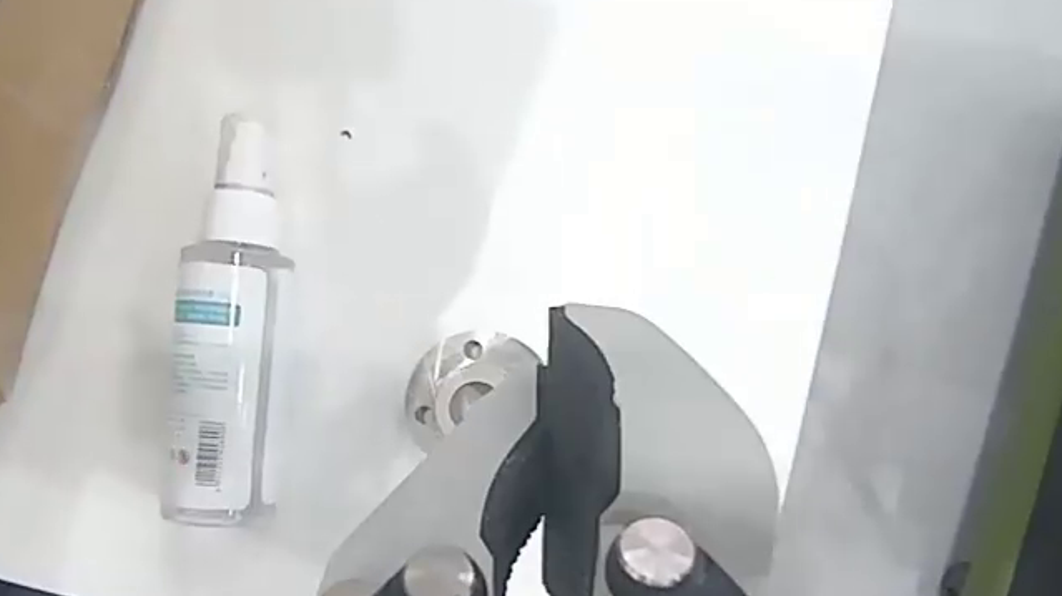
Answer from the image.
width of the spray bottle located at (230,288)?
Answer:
roughly 33 mm
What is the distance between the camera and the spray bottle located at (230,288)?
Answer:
roughly 267 mm
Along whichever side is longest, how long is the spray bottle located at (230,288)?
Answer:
roughly 139 mm
